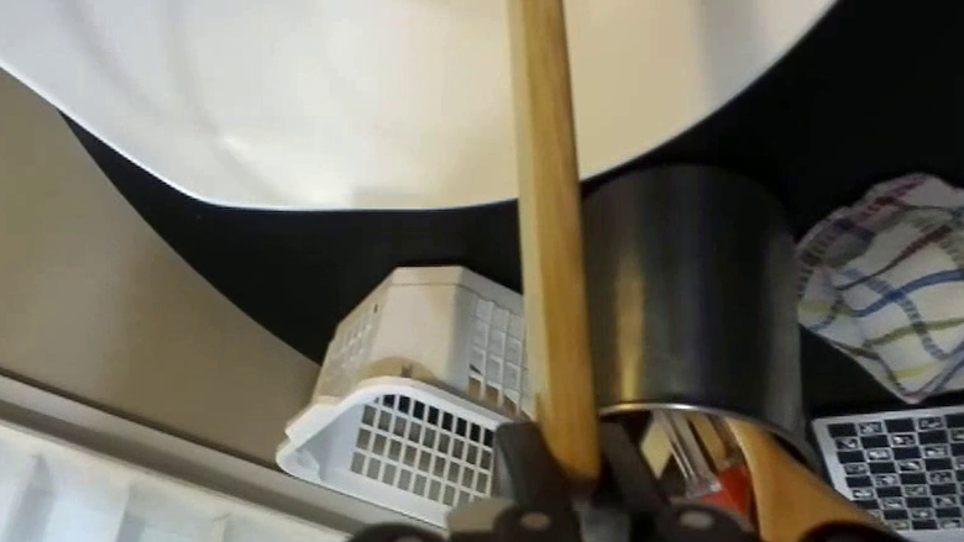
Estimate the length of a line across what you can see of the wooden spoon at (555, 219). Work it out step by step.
Real size: about 1.1 cm
Opposite edges: (520, 222), (581, 217)
Apparent size = sqrt((581 - 520)^2 + (222 - 217)^2) = 61 px
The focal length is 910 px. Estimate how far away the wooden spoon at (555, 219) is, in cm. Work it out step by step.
Distance = focal length * real size / apparent size = 910 * 1.1 / 61 = 16.4 cm
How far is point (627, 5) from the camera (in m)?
0.268
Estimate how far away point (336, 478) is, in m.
0.695
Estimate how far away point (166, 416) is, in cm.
73.9
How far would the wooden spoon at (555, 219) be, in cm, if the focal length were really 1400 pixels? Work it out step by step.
Distance = focal length * real size / apparent size = 1400 * 1.1 / 61 = 25.2 cm
